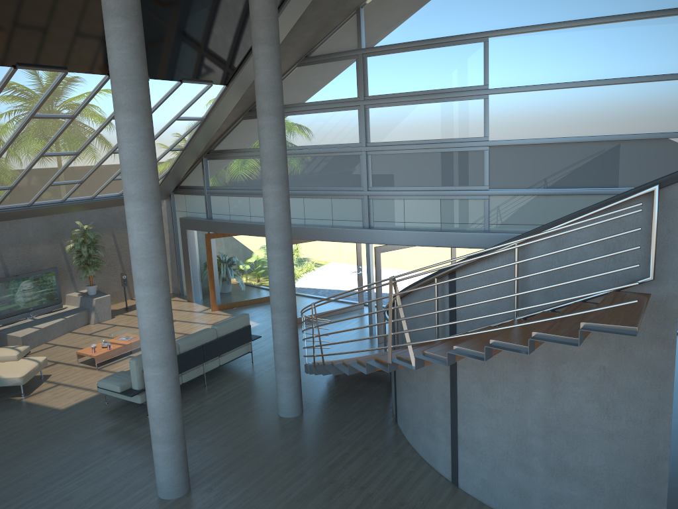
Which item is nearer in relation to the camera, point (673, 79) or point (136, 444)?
point (136, 444)

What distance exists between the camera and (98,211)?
15397 millimetres

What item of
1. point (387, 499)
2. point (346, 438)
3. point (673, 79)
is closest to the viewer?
point (387, 499)

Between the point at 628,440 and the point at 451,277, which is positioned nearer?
the point at 628,440

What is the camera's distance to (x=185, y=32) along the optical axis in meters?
9.24

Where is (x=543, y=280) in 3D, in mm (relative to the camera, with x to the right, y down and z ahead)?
(1907, 244, 5482)

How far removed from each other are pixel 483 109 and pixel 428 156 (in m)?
1.33

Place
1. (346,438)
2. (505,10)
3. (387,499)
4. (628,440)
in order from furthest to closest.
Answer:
(505,10) > (346,438) > (387,499) > (628,440)

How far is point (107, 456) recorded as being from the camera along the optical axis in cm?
786

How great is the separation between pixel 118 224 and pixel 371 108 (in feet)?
26.9

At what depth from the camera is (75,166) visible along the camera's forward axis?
467 inches

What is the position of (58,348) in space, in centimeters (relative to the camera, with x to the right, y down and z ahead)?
(-594, 200, 1245)

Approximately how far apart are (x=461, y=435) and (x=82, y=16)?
282 inches

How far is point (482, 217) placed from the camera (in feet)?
35.6

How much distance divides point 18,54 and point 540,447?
26.5ft

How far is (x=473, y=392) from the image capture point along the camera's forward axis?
6.36 meters

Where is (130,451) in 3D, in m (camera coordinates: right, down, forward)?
(-2.84, 2.68, 7.98)

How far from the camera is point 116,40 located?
590 cm

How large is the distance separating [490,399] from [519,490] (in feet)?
3.13

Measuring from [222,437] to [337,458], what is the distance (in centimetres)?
178

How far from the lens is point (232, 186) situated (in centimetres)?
1424

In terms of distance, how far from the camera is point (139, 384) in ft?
29.4

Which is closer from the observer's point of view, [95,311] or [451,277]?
[451,277]
